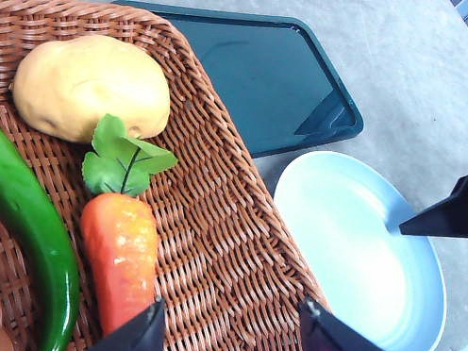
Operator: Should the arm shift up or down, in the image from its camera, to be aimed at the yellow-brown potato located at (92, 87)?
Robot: Up
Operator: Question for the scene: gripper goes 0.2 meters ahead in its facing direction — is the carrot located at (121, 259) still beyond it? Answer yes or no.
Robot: No
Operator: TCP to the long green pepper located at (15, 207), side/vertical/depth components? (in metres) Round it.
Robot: 0.11 meters left, 0.00 meters up, 0.10 meters forward
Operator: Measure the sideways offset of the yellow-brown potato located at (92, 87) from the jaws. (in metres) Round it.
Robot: 0.08 meters left
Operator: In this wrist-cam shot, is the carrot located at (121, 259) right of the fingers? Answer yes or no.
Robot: No
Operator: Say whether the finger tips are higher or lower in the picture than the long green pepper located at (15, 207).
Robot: Lower
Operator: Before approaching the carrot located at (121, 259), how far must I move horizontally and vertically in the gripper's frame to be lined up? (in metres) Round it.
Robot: 0.06 meters left, 0.03 meters down
